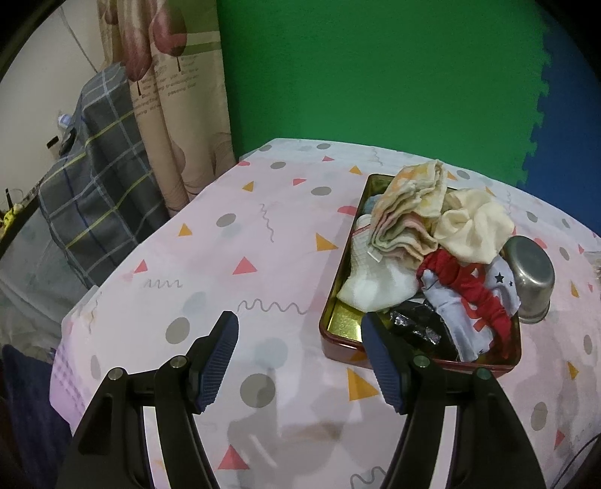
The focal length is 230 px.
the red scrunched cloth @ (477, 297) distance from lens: 5.8 inches
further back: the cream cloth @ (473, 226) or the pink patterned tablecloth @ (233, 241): the pink patterned tablecloth
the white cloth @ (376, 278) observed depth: 8.0 inches
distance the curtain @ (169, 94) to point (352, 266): 17.7 inches
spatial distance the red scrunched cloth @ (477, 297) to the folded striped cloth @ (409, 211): 3.7 inches
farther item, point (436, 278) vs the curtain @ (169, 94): the curtain @ (169, 94)
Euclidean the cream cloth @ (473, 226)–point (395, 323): 4.2 inches
